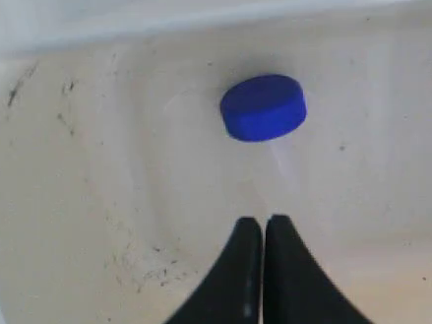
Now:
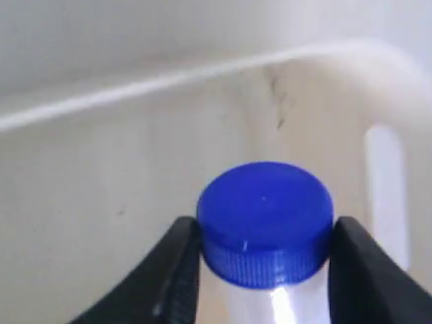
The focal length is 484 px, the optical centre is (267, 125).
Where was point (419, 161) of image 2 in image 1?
out of view
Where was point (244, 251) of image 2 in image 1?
moved
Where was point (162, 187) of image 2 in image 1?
[400, 168]
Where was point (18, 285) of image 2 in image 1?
[218, 244]
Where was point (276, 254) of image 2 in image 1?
moved
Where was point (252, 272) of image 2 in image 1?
moved
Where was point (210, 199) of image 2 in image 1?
moved
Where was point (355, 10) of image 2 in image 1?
out of view
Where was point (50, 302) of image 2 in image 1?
hidden
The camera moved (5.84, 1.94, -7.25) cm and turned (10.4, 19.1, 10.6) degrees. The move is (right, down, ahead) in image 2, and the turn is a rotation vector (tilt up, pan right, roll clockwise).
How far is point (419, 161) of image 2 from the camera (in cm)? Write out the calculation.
Same point in image 1: out of view, so can't triangulate
Estimated depth ≈ 40.1 cm
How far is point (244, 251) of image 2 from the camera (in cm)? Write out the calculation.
Same point in image 1: it moved, so can't triangulate
Estimated depth ≈ 10.7 cm
